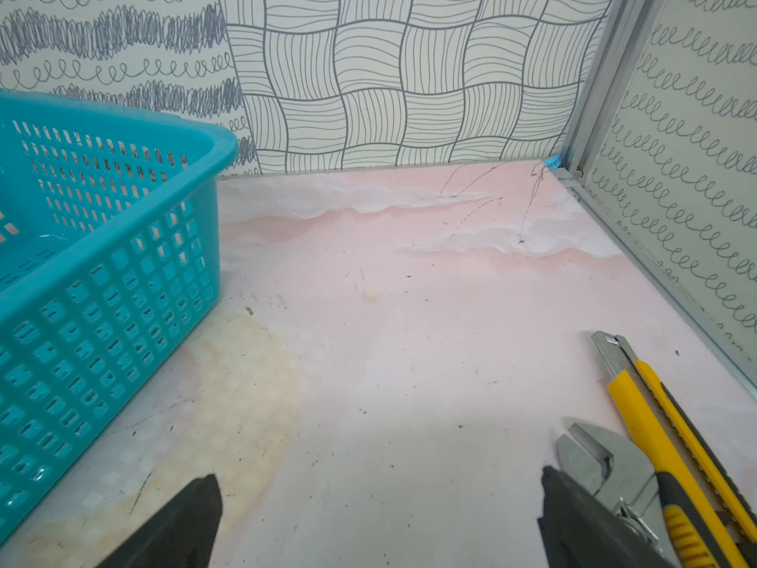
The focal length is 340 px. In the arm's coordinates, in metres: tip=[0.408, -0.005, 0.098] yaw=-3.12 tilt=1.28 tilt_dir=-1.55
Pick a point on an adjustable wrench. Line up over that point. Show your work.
Adjustable wrench: at (599, 463)
Where the gripper would land: (376, 566)
Error right in the image ≈ 0.112 m
Error up in the image ≈ 0.039 m
Image right, in the arm's axes = (cos(yaw), sin(yaw)) = (cos(-3.12), sin(-3.12)) = (-1.000, -0.022)
Image up, in the arm's axes = (-sin(yaw), cos(yaw)) = (0.022, -1.000)
Move = error right × image right + error up × image up = 0.112 × (-1.000, -0.022) + 0.039 × (0.022, -1.000) = (-0.111, -0.041) m
New position = tip + move = (0.408, -0.005) + (-0.111, -0.041) = (0.297, -0.046) m
Length of the move = √((-0.111)² + (-0.041)²) = 0.118 m
Lined up already (within 0.02 m)? 0.118 ≥ 0.02, so no
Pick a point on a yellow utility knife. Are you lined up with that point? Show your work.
Yellow utility knife: at (657, 412)
Where the gripper would land: (376, 566)
Error right in the image ≈ 0.150 m
Error up in the image ≈ 0.061 m
Image right, in the arm's axes = (cos(yaw), sin(yaw)) = (cos(-3.12), sin(-3.12)) = (-1.000, -0.022)
Image up, in the arm's axes = (-sin(yaw), cos(yaw)) = (0.022, -1.000)
Move = error right × image right + error up × image up = 0.150 × (-1.000, -0.022) + 0.061 × (0.022, -1.000) = (-0.149, -0.064) m
New position = tip + move = (0.408, -0.005) + (-0.149, -0.064) = (0.259, -0.069) m
Length of the move = √((-0.149)² + (-0.064)²) = 0.162 m
Lined up (within 0.02 m)? 0.162 ≥ 0.02, so no
